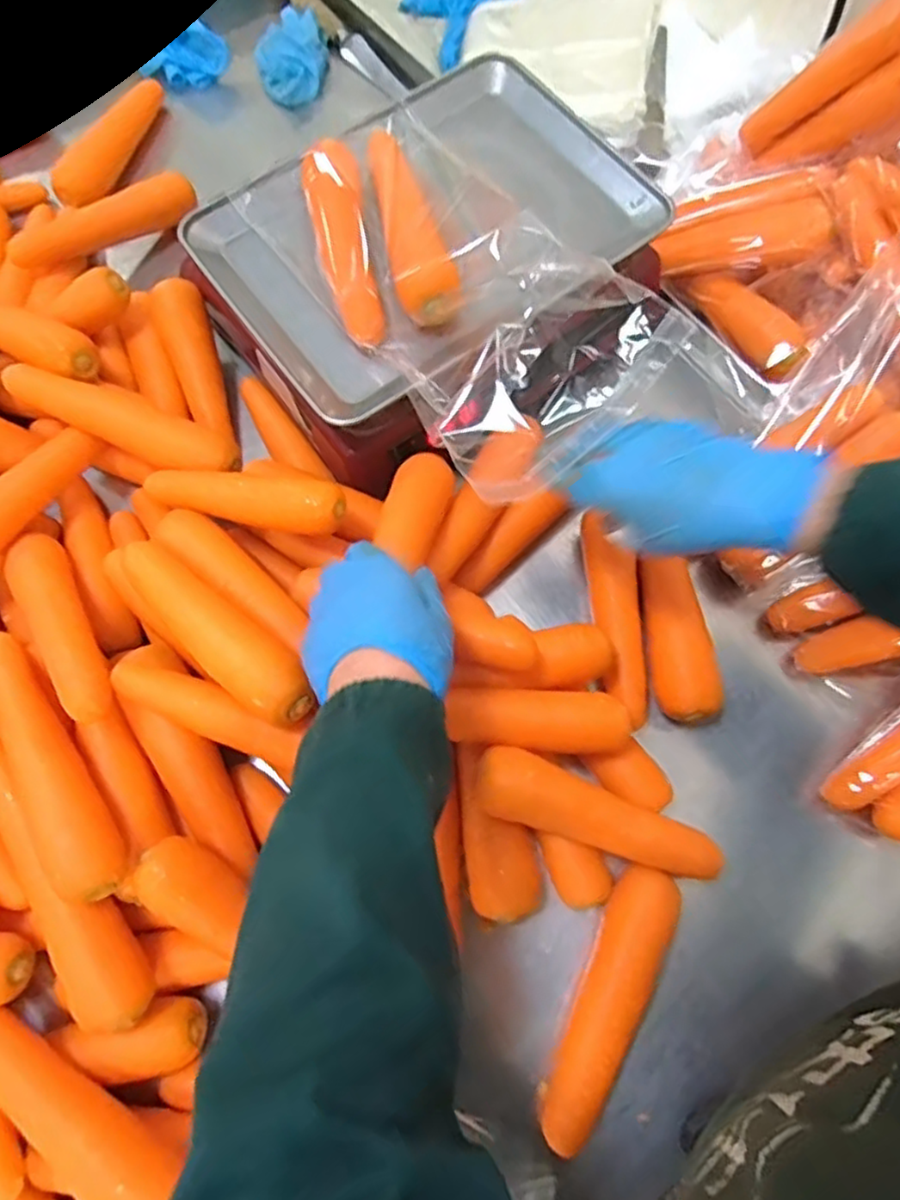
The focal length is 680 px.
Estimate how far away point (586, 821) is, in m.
0.424
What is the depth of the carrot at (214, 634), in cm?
44.2
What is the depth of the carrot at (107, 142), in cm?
71.6
